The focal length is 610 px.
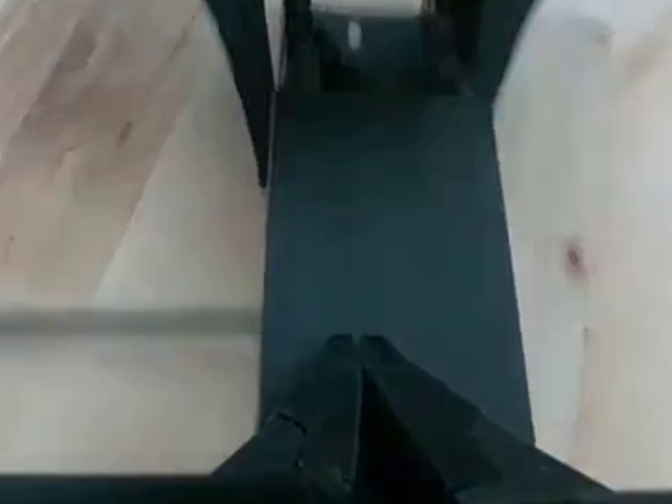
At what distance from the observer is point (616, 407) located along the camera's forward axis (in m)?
0.164

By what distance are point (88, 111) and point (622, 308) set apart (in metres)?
0.166

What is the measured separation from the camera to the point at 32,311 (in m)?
0.152

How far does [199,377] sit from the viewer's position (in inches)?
5.96

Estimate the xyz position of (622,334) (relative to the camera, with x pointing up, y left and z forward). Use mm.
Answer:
(-23, -79, 172)

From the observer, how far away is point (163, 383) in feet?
0.492

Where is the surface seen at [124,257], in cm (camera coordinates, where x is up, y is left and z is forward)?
(-0.2, 5.8, 16.2)

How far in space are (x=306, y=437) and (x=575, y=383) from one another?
119 millimetres

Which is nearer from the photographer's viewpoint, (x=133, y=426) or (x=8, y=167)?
(x=133, y=426)

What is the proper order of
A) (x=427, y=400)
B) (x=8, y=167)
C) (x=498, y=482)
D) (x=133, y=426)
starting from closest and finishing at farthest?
(x=498, y=482) < (x=427, y=400) < (x=133, y=426) < (x=8, y=167)

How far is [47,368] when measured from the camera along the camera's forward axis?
0.482 feet

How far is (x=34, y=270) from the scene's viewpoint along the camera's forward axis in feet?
0.513

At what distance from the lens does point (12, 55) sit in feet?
0.595

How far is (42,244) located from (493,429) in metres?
0.134

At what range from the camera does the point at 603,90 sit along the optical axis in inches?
8.13

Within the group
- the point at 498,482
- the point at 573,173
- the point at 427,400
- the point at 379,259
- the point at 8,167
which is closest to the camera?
the point at 498,482

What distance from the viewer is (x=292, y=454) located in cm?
6.3

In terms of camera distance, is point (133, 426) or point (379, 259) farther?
point (133, 426)

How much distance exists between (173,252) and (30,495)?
0.439 ft

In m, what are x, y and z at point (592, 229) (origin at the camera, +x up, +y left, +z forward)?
(0.007, -0.076, 0.184)

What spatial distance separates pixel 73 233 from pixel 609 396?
0.151 metres

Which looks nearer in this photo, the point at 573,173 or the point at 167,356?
the point at 167,356

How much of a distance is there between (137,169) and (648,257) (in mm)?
152
